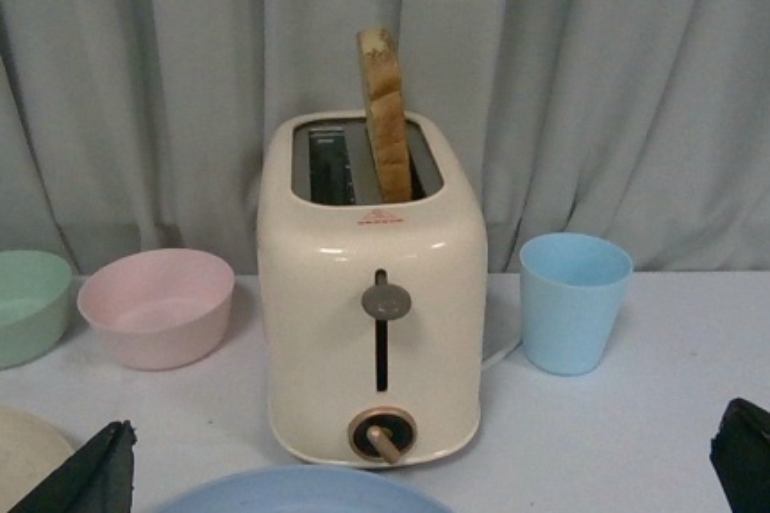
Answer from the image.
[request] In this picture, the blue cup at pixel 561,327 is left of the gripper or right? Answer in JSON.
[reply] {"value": "right"}
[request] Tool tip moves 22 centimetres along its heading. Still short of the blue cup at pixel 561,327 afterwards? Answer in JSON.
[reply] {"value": true}
